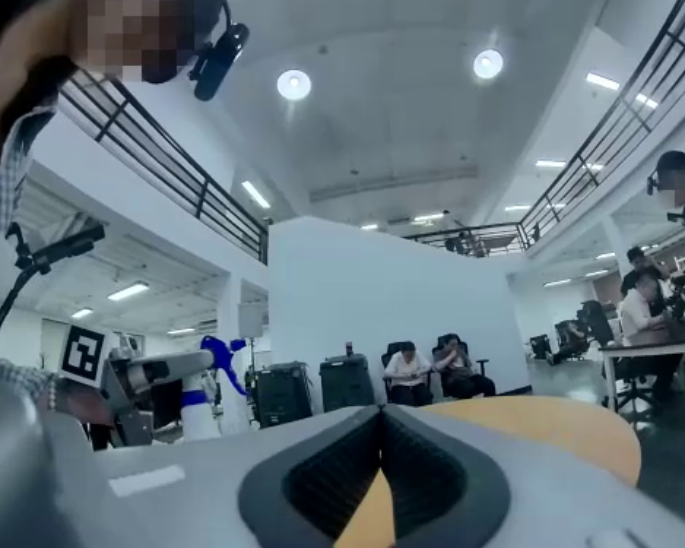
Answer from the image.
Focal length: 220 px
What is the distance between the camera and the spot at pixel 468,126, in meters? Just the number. 3.044
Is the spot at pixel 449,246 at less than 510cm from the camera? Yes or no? Yes.
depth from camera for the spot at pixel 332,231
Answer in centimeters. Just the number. 313.5
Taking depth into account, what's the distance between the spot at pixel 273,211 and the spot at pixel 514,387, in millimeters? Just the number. 5149
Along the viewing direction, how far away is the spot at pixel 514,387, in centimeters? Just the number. 186.2
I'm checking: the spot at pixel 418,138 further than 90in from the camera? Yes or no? Yes.
